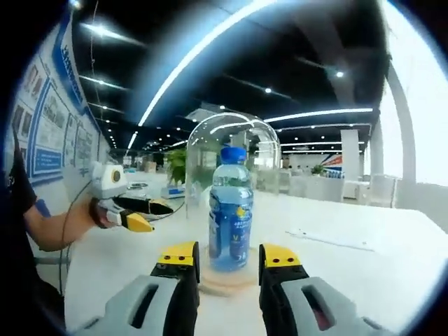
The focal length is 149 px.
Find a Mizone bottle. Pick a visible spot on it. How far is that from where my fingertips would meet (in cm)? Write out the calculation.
Where the fingertips would meet: at (242, 232), depth ≈ 12.8 cm
Mizone bottle: at (231, 213), depth ≈ 20.6 cm
Ahead = object depth - fingertip depth = 20.6 - 12.8 = 7.8 cm
Right of the fingertips ≈ -1.0 cm
Down from the fingertips ≈ 0.4 cm
Straight-line distance = √(ahead² + right² + down²) = √(7.8² + (-1.0)² + 0.4²) = 7.9 cm
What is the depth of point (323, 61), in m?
1.644
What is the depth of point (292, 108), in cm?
341.7
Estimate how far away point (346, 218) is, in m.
0.490
